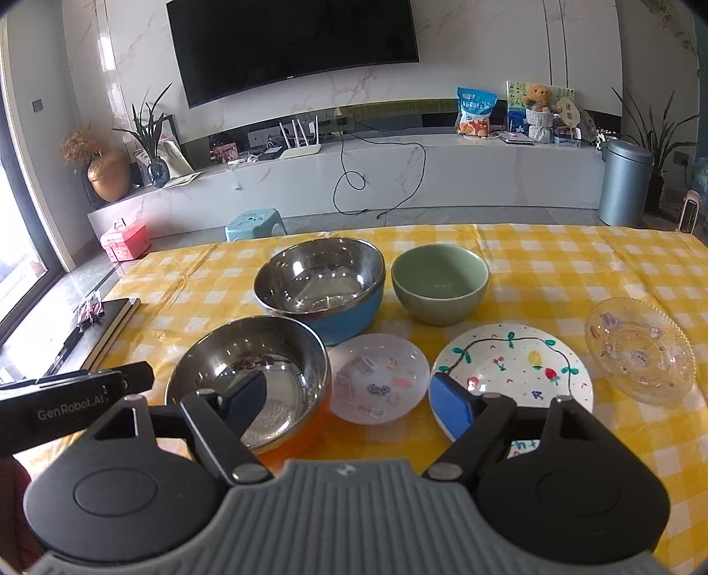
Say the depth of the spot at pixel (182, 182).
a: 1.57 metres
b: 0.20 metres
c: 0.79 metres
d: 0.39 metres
a

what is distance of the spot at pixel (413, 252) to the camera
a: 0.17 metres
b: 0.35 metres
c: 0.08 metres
b

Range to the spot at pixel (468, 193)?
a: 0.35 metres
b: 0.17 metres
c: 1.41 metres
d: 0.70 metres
c

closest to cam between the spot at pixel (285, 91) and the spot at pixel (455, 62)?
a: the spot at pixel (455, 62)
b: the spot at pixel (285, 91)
a

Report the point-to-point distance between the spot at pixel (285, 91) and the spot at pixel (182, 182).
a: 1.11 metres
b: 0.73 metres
b

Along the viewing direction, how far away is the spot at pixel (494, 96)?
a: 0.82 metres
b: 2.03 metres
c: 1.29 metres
c

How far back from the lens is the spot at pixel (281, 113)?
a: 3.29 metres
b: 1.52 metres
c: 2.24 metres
b

